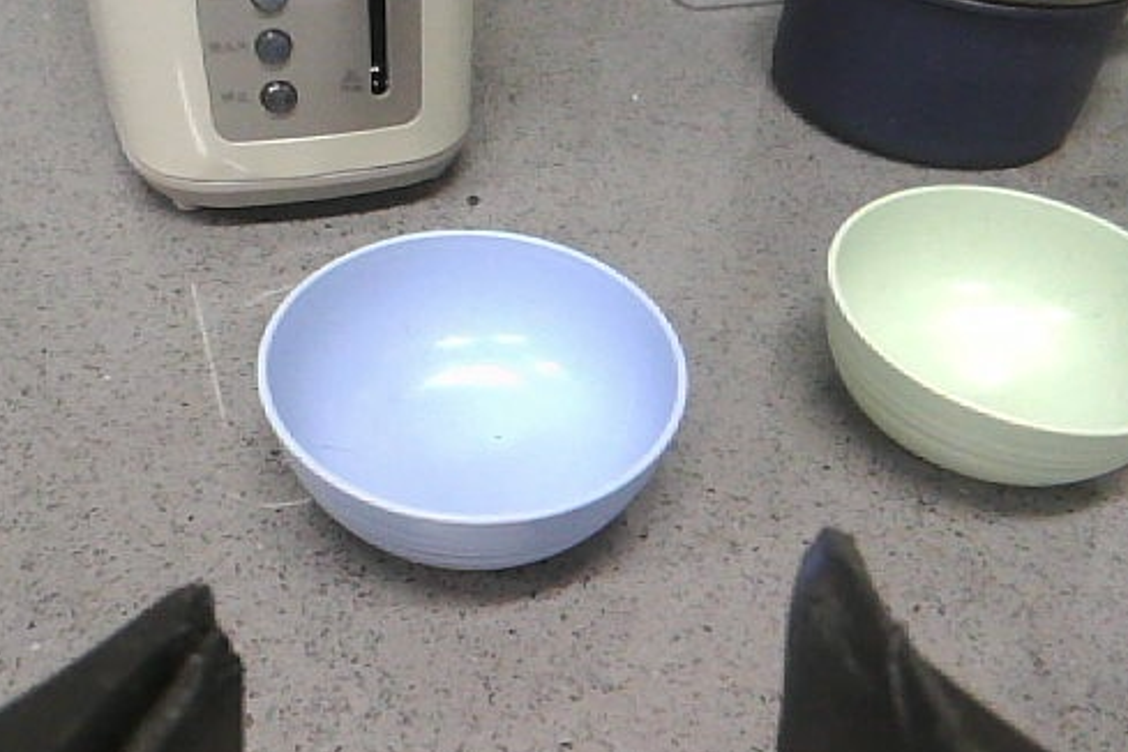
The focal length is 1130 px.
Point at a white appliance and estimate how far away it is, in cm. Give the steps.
Location: (287, 58)
Opposite edges: (100, 63), (469, 63)
Apparent span = 469 - 100 = 369 px
True span ≈ 14.5 cm
Depth = focal length * true span / apparent span = 1130 * 14.5 / 369 = 44.4 cm
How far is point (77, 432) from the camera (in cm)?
39.7
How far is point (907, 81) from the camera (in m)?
0.53
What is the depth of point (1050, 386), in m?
0.44
